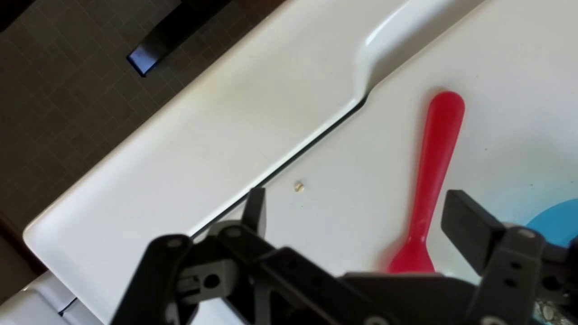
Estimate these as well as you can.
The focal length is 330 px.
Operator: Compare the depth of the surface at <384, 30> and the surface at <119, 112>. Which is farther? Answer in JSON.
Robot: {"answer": "surface at <119, 112>"}
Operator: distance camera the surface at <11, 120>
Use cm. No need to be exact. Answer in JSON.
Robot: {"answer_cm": 118}
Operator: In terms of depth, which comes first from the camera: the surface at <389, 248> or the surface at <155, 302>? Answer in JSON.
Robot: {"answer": "surface at <155, 302>"}
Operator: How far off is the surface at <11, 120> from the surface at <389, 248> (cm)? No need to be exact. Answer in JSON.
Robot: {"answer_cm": 144}
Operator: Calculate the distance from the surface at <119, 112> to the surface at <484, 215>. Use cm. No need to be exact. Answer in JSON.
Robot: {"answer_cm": 124}
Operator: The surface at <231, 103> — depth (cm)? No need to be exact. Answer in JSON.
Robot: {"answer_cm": 22}
